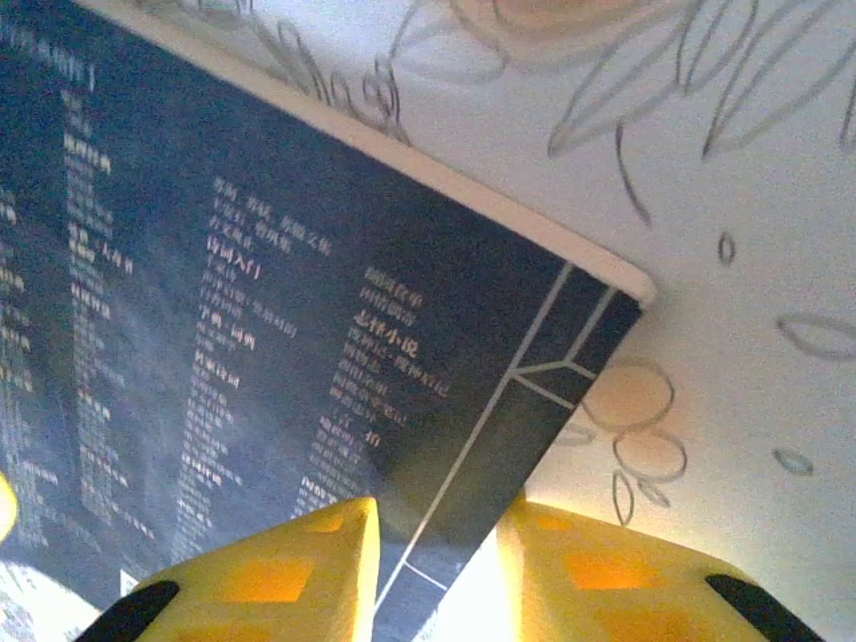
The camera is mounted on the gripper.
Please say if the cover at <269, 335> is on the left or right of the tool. left
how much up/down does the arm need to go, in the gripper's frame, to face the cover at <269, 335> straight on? up: 3.3cm
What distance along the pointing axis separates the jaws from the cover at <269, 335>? ~0.8cm
